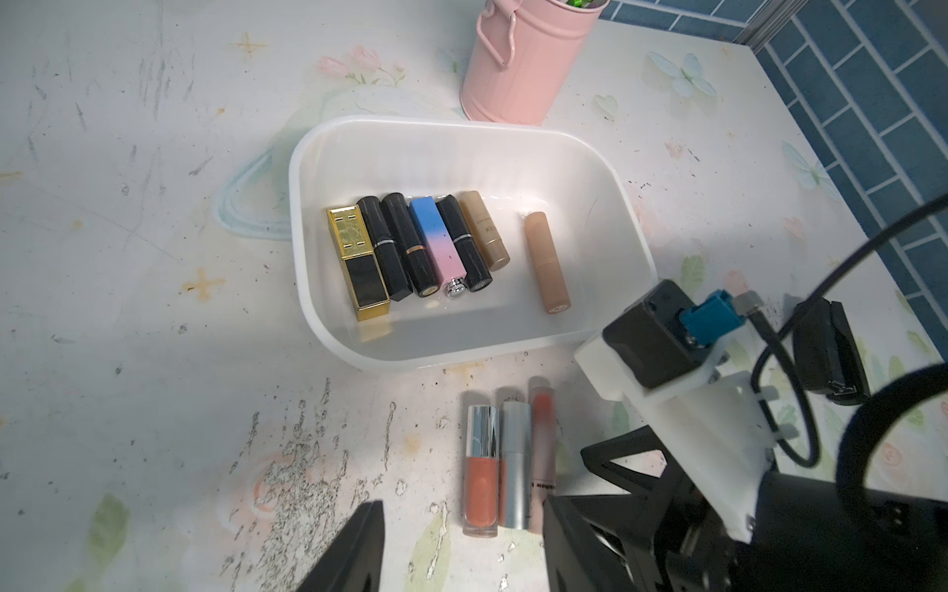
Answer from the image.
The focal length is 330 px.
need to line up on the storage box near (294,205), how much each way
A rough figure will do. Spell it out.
Left by ten centimetres, then up by five centimetres

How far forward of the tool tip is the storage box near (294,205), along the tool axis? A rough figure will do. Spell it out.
Fourteen centimetres

